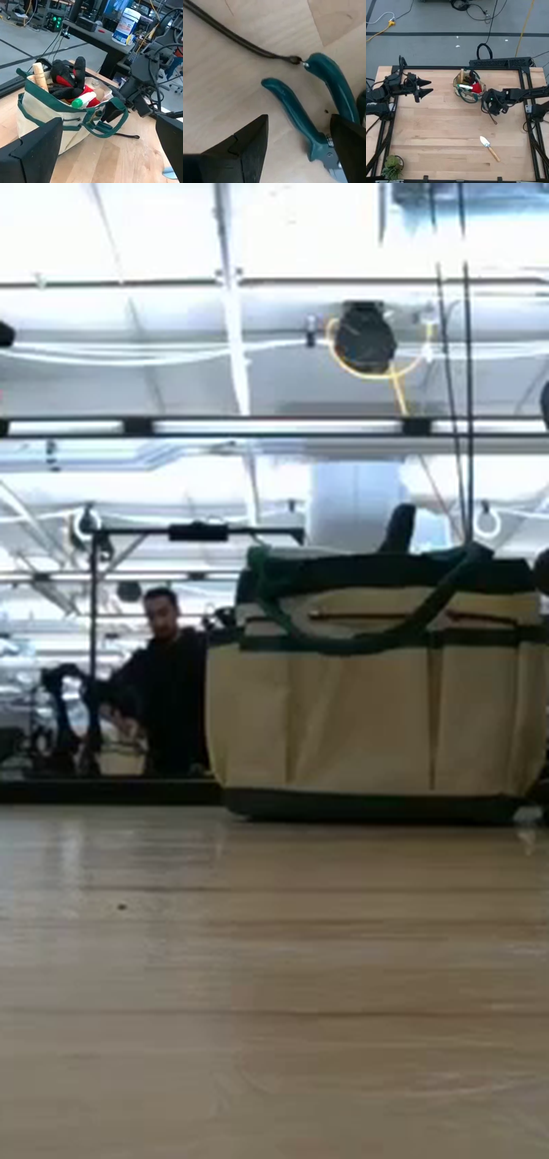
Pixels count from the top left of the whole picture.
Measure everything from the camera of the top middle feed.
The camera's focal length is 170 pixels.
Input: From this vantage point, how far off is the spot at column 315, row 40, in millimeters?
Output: 121
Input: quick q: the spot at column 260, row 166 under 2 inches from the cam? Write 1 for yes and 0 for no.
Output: 0
